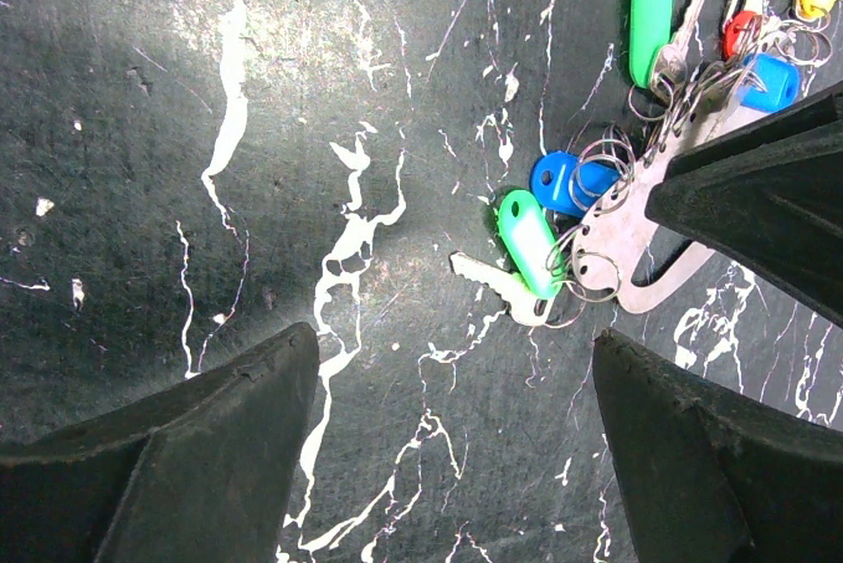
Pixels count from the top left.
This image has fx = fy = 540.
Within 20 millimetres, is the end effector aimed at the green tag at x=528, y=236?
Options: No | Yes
No
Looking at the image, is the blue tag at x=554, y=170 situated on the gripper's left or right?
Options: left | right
right
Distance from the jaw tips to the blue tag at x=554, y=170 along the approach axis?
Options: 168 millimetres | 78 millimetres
78 millimetres
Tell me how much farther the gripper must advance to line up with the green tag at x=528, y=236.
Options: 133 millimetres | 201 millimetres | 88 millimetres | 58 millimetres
58 millimetres
